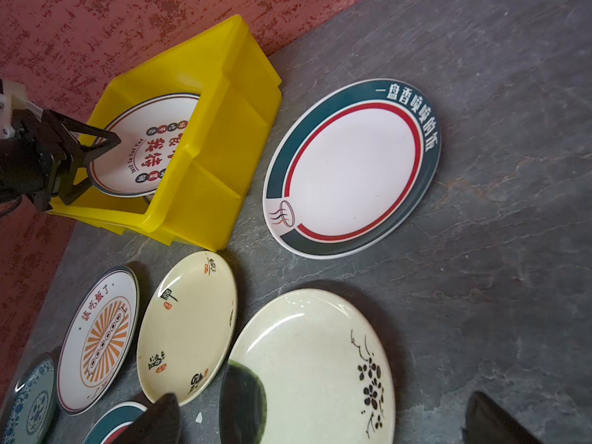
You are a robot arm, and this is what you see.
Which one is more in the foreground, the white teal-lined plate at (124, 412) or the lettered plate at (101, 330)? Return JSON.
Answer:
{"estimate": "white teal-lined plate"}
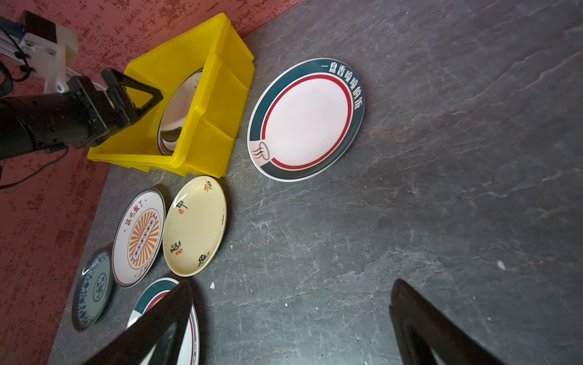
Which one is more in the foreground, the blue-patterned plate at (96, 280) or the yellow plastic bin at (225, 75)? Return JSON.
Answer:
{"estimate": "yellow plastic bin"}
